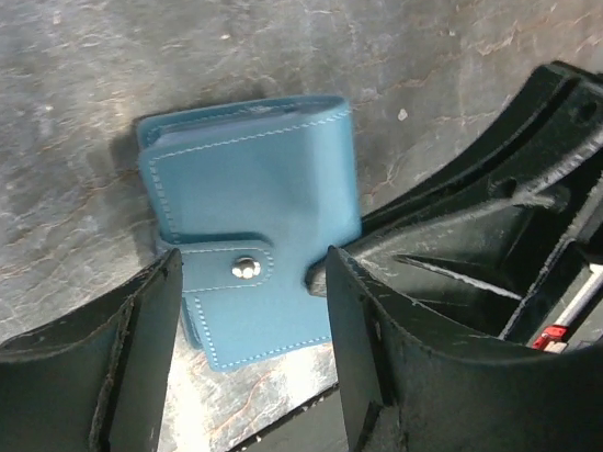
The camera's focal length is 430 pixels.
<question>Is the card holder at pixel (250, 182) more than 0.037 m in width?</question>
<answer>Yes</answer>
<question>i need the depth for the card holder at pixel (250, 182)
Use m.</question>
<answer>Its depth is about 0.149 m.</answer>
